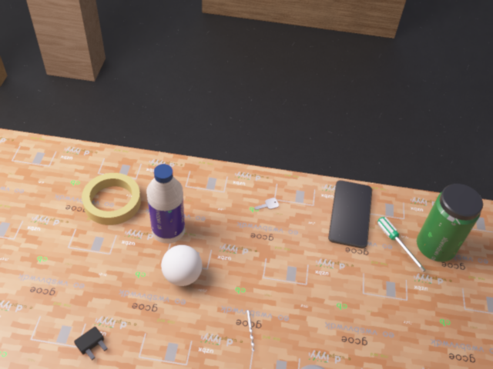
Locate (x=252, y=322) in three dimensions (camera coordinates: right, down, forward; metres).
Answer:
(0.009, 0.223, 0.929)

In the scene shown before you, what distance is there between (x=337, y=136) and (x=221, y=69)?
567 mm

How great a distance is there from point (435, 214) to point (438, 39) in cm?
184.5

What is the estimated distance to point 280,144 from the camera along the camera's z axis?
2113 millimetres

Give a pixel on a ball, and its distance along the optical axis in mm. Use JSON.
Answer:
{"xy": [182, 265], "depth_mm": 917}

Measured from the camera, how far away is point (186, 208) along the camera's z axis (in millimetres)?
1064

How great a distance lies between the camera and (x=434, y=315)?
0.955 metres

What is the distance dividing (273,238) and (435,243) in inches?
11.00

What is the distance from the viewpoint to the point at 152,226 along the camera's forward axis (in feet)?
3.257

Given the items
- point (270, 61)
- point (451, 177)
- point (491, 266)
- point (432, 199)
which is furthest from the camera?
point (270, 61)

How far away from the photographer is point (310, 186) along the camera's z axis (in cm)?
111.4

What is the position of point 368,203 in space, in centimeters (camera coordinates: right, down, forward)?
(23.0, 3.6, 108.5)

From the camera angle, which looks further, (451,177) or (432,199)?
(451,177)

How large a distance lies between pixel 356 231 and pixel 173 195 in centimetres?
34.3

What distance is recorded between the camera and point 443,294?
38.60 inches

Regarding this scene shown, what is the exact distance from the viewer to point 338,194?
1.094m

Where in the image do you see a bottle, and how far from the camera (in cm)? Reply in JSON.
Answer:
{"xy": [166, 205], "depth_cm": 92.8}

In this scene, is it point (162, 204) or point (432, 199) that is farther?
point (432, 199)

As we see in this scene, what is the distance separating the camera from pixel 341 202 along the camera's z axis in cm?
108.3
